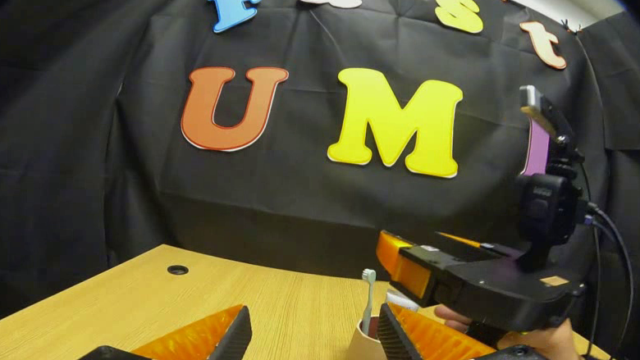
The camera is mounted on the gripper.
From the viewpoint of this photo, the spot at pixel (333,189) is 64.1 centimetres away.
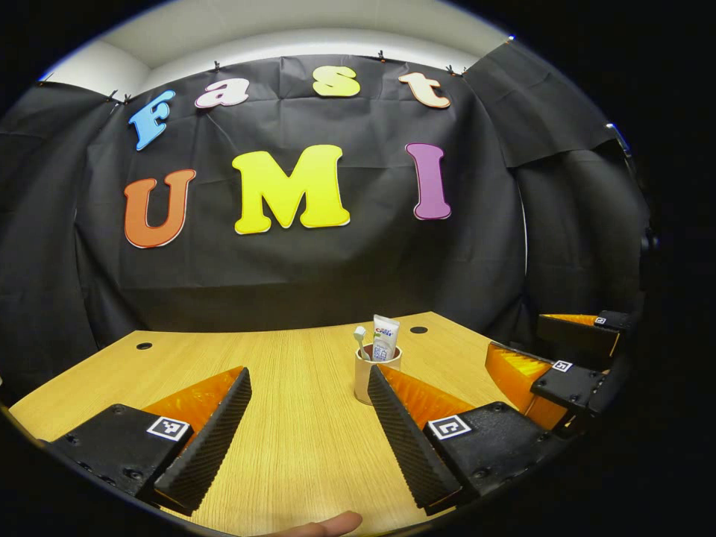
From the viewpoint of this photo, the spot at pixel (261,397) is 32.4 centimetres away.
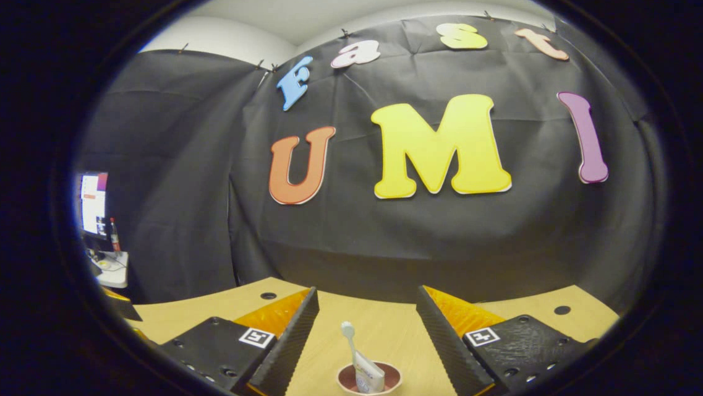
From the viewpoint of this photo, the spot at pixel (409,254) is 48.0 centimetres away.
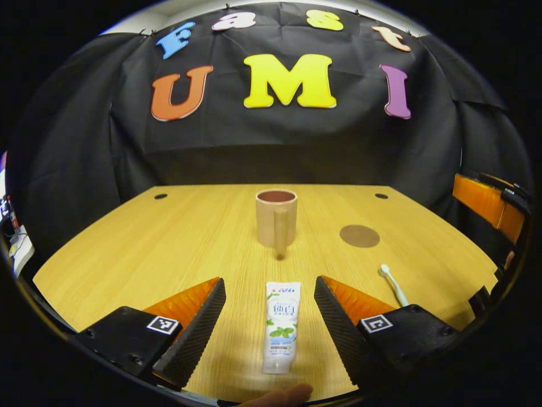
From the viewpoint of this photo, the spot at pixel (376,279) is 22.2 centimetres away.
